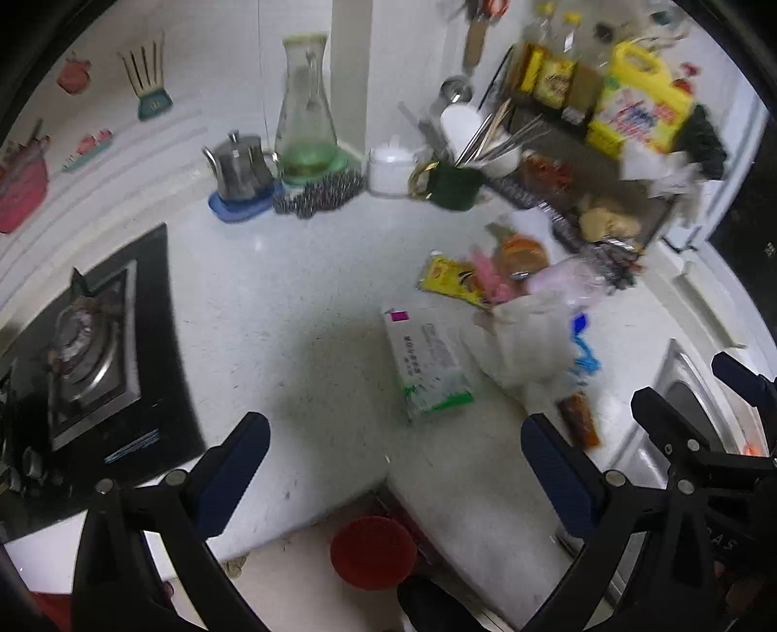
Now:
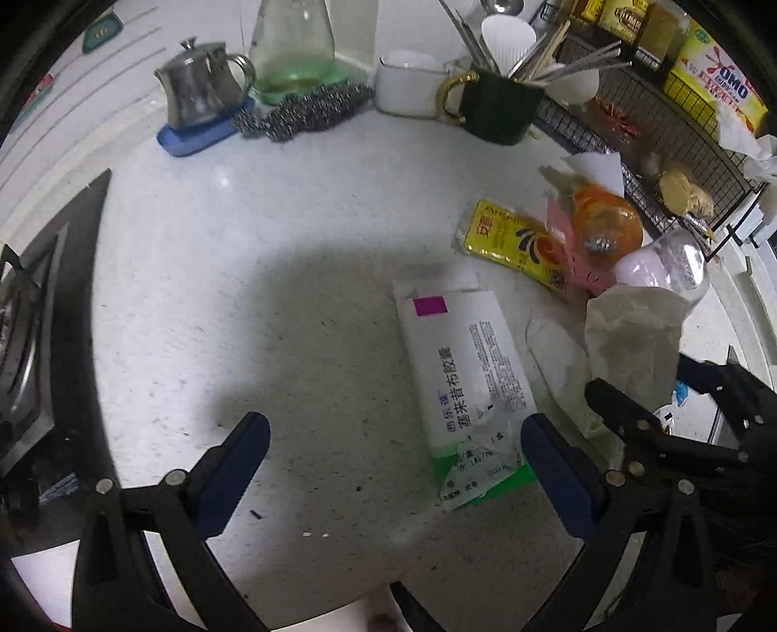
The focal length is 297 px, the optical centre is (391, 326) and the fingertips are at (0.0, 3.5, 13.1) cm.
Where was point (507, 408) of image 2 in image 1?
[442, 365]
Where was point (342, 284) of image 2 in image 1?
[349, 309]
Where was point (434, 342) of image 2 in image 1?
[402, 334]
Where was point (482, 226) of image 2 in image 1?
[435, 273]
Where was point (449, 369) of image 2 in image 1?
[409, 346]
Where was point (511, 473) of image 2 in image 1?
[446, 397]
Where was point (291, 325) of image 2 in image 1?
[317, 334]
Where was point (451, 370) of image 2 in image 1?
[410, 346]
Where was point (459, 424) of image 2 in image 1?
[414, 372]
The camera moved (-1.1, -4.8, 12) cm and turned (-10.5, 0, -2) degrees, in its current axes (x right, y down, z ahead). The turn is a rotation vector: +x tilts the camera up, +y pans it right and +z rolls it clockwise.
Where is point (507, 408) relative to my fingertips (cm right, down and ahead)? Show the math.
Match in image 1: (442, 365)
Lens distortion: small
Corrected for the turn = (442, 365) rotated by (10.5, 0, 2) degrees = (441, 312)
Parallax in y = 312 - 408 = -96 px
Pixels from centre = 312 - 326 = -14 px
Depth = (focal length × move down - pixels from centre × move ahead) / parallax = (297 × (-4.8) - (-14) × 12) / (-96) = (-1425.6 - (-168)) / (-96) = -1257.6 / (-96) = 13.1 cm
Right of the camera ≈ 5.6 cm
Down from the camera ≈ 3.9 cm
Offset = (right, down, depth) - fingertips = (5.6, 3.9, 13.1) - (0.0, 3.5, 13.1) = (5.6, 0.4, 0.0) cm
Is that point where the fingertips would close? no
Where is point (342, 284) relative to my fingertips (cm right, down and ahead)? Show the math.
Match in image 1: (349, 309)
Lens distortion: small
Corrected for the turn = (349, 309) rotated by (10.5, 0, 2) degrees = (349, 252)
Parallax in y = 252 - 284 = -32 px
Pixels from centre = 252 - 326 = -74 px
Depth = (focal length × move down - pixels from centre × move ahead) / parallax = (297 × (-4.8) - (-74) × 12) / (-32) = (-1425.6 - (-888)) / (-32) = -537.6 / (-32) = 16.8 cm
Right of the camera = (x - centre x) × depth / focal length = (342 - 391) × 16.8 / 297 = -2.8 cm
Down from the camera = (y - centre y) × depth / focal length = (284 - 326) × 16.8 / 297 = -2.4 cm
Offset = (right, down, depth) - fingertips = (-2.8, -2.4, 16.8) - (0.0, 3.5, 13.1) = (-2.8, -5.9, 3.7) cm
Is that point where the fingertips would close? no
